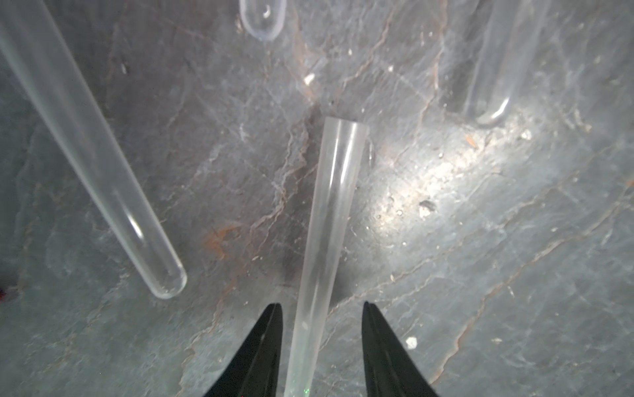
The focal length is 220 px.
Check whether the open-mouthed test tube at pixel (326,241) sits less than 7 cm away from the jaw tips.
yes
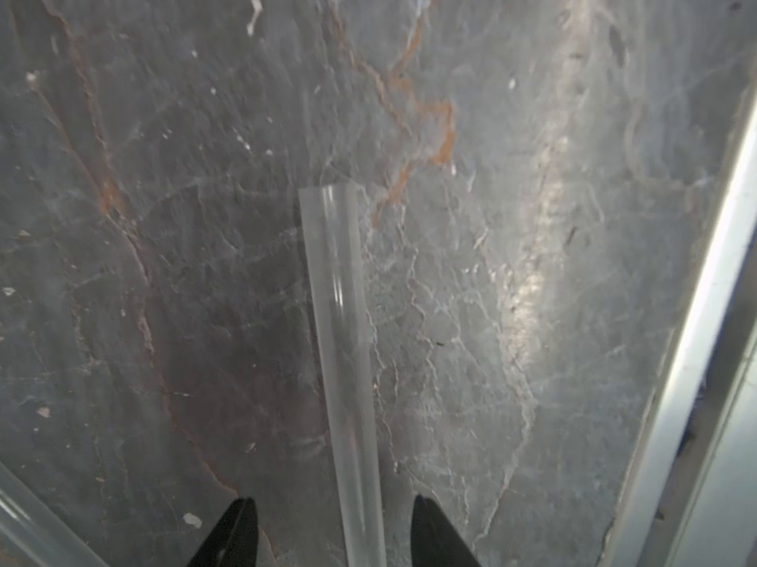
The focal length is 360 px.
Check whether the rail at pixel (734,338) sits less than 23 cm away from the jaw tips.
yes
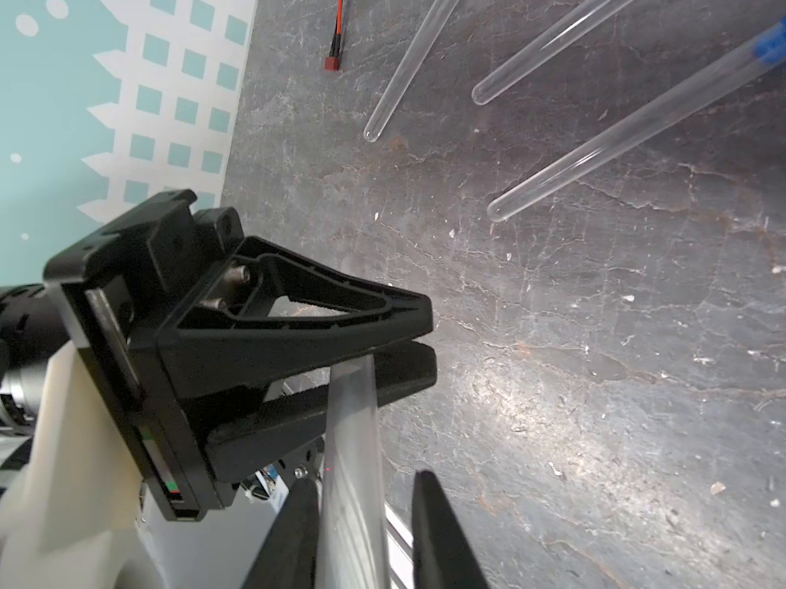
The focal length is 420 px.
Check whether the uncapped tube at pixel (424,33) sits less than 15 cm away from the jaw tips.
no
